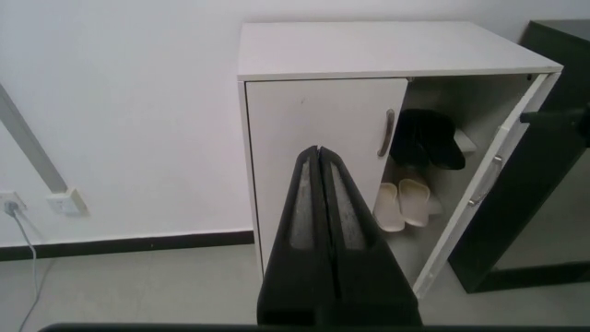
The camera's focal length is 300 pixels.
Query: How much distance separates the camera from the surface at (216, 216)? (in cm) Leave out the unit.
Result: 94.3
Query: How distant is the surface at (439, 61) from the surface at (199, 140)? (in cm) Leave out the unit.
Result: 55.7
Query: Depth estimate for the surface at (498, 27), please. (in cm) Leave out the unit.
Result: 67.1
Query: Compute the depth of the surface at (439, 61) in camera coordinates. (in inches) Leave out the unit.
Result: 17.7
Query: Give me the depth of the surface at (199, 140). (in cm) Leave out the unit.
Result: 76.2
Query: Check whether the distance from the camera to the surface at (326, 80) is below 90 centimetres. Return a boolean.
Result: true
